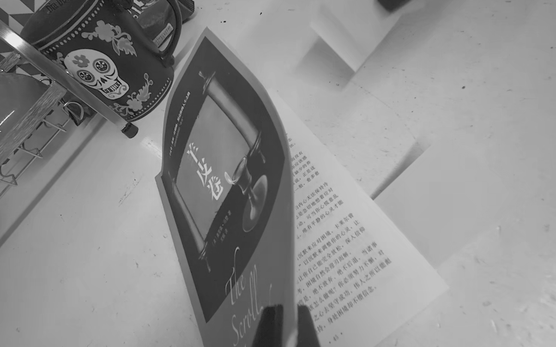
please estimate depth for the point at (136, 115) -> about 305 millimeters
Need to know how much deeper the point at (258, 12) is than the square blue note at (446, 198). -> about 149 millimeters
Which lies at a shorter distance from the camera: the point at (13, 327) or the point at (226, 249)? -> the point at (226, 249)
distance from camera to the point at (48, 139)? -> about 360 millimeters
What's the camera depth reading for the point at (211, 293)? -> about 178 millimeters
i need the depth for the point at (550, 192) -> about 160 millimeters
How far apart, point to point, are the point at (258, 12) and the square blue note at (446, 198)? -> about 291 millimeters
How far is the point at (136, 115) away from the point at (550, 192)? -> about 376 millimeters
